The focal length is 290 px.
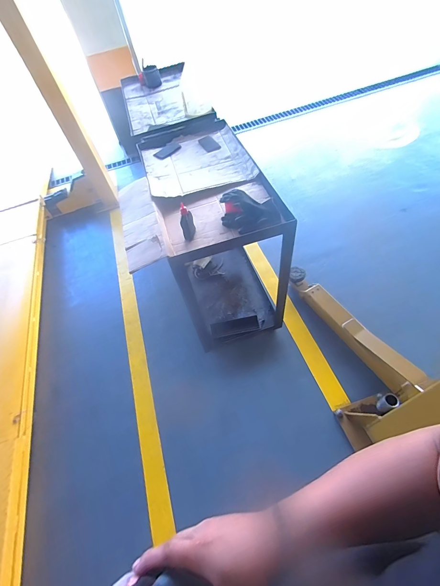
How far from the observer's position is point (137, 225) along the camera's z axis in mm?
1048

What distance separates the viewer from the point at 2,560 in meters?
1.128

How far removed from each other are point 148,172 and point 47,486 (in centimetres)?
165.2

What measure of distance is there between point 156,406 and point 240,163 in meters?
1.273

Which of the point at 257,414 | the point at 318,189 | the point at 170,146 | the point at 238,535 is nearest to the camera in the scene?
the point at 238,535

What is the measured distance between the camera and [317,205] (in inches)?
84.60

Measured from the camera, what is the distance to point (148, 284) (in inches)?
78.82

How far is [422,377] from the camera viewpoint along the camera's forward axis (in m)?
1.233

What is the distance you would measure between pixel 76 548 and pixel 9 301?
1.455 meters

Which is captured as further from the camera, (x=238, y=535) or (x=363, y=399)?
(x=363, y=399)

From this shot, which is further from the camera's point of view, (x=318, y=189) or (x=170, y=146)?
(x=318, y=189)

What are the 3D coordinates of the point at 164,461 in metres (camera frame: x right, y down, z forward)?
(-0.268, 0.818, 1.393)

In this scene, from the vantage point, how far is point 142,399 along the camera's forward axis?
154.9cm

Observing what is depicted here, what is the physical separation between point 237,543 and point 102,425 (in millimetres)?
1589

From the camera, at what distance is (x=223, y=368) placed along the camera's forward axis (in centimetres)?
160.1

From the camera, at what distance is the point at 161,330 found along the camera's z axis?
1.774 meters

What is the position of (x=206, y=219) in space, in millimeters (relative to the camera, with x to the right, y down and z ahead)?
(-49, -275, 1067)

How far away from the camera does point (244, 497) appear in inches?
52.61

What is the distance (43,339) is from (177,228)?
129.5cm

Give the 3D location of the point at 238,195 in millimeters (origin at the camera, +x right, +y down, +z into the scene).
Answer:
(67, -355, 1042)

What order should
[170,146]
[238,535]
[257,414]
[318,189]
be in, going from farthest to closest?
[318,189]
[257,414]
[170,146]
[238,535]

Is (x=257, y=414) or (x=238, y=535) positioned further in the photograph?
(x=257, y=414)

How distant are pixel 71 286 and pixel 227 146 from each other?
1439mm
